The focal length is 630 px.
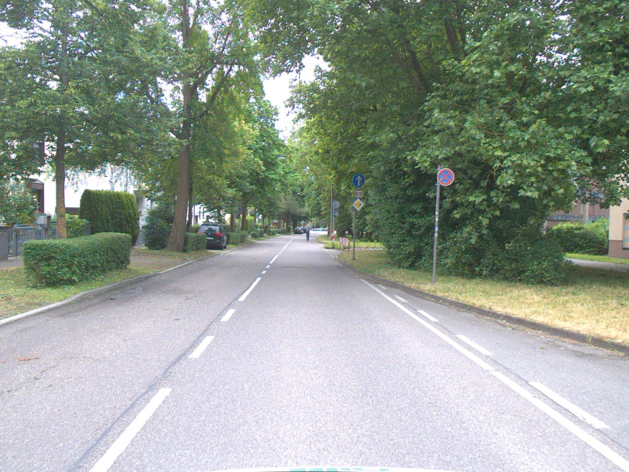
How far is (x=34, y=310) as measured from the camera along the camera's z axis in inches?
444

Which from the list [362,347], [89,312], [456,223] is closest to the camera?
[362,347]

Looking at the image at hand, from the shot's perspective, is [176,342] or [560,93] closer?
[176,342]

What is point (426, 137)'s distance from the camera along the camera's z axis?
17.8 m

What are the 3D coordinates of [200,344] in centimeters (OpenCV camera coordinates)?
(-155, 141, 861)

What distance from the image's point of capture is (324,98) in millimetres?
27360

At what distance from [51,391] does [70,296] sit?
779 centimetres

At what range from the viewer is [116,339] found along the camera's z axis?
29.2 ft

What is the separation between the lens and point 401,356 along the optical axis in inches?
315

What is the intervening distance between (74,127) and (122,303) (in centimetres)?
534

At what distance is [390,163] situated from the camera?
2228cm

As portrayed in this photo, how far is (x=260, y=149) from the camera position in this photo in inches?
1961

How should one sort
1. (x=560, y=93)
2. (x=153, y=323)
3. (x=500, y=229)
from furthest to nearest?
(x=500, y=229)
(x=560, y=93)
(x=153, y=323)

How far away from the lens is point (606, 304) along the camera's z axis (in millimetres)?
11891

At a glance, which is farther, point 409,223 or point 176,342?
point 409,223

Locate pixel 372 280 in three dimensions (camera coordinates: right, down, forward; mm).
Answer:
(1857, 1354, 20385)

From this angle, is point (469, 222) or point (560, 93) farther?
point (469, 222)

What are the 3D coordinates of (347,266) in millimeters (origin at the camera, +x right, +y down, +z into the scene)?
(1414, 1221, 27231)

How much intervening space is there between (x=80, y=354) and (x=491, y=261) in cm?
1250

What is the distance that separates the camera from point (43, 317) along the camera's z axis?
35.7ft

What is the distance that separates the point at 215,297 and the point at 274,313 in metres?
2.96

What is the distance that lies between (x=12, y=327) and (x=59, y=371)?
361 centimetres

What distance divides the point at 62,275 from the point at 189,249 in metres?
16.2
